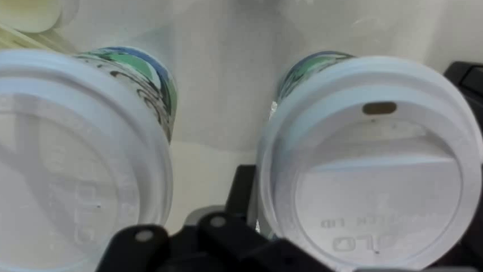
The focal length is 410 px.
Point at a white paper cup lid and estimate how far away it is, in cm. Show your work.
Location: (378, 176)
Edges: (259, 163), (482, 166)
Size in pixels = √((482 - 259)² + (166 - 163)²) = 223 px
Real size ≈ 8.3 cm
Distance = focal length × real size / size in pixels = 410 × 8.3 / 223 = 15.3 cm
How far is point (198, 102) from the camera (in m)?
0.263
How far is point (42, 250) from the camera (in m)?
0.147
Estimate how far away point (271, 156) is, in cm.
15.6
